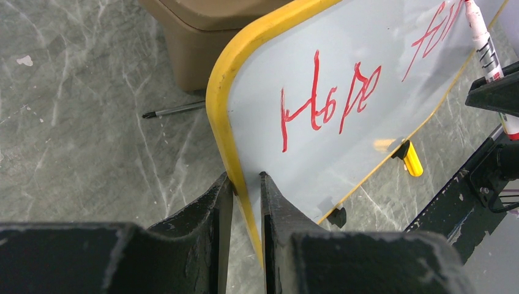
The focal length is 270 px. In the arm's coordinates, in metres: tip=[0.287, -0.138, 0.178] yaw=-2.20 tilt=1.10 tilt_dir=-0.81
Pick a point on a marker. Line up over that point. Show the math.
Marker: at (483, 44)
Going straight down, the gripper lands at: (248, 179)
Offset right in the image ~ 0.170 m
Offset up in the image ~ 0.103 m
Image right, in the arm's axes = (cos(yaw), sin(yaw)) = (cos(-2.20), sin(-2.20)) = (-0.589, -0.808)
Image up, in the arm's axes = (-sin(yaw), cos(yaw)) = (0.808, -0.589)
Move = offset right * image right + offset up * image up = 0.170 * (-0.589, -0.808) + 0.103 * (0.808, -0.589) = (-0.017, -0.198) m
Goal = tip + move = (0.287, -0.138) + (-0.017, -0.198) = (0.270, -0.336) m
Distance to move = sqrt((-0.017)**2 + (-0.198)**2) = 0.199 m
Already lined up (within 0.02 m)? 0.199 >= 0.02, so no
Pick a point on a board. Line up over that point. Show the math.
Board: at (334, 75)
Going straight down, the gripper lands at: (248, 179)
Offset right in the image ~ 0.031 m
Offset up in the image ~ 0.050 m
Image right, in the arm's axes = (cos(yaw), sin(yaw)) = (cos(-2.20), sin(-2.20)) = (-0.589, -0.808)
Image up, in the arm's axes = (-sin(yaw), cos(yaw)) = (0.808, -0.589)
Move = offset right * image right + offset up * image up = 0.031 * (-0.589, -0.808) + 0.050 * (0.808, -0.589) = (0.022, -0.054) m
Goal = tip + move = (0.287, -0.138) + (0.022, -0.054) = (0.309, -0.192) m
Distance to move = sqrt(0.022**2 + (-0.054)**2) = 0.058 m
Already lined up (within 0.02 m)? 0.058 >= 0.02, so no
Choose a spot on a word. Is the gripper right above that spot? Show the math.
Word: at (363, 95)
Going straight down, the gripper lands at: (248, 179)
Offset right in the image ~ 0.071 m
Offset up in the image ~ 0.054 m
Image right, in the arm's axes = (cos(yaw), sin(yaw)) = (cos(-2.20), sin(-2.20)) = (-0.589, -0.808)
Image up, in the arm's axes = (-sin(yaw), cos(yaw)) = (0.808, -0.589)
Move = offset right * image right + offset up * image up = 0.071 * (-0.589, -0.808) + 0.054 * (0.808, -0.589) = (0.002, -0.089) m
Goal = tip + move = (0.287, -0.138) + (0.002, -0.089) = (0.289, -0.227) m
Distance to move = sqrt(0.002**2 + (-0.089)**2) = 0.089 m
Lined up (within 0.02 m)? 0.089 >= 0.02, so no
